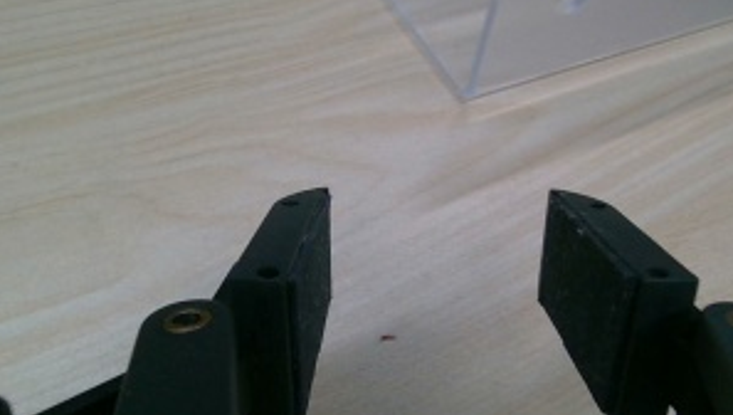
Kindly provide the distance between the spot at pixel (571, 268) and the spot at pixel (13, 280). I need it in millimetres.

My estimate is 124 millimetres.

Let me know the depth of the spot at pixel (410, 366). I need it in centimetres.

About 12.3 centimetres.

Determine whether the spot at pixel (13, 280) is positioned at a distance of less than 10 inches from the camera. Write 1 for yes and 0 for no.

1

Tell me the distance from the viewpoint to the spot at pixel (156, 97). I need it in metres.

Somewhere near 0.166 metres.

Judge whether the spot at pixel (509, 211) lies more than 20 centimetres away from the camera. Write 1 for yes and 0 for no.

0

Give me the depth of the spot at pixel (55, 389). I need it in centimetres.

11.6 centimetres, roughly.

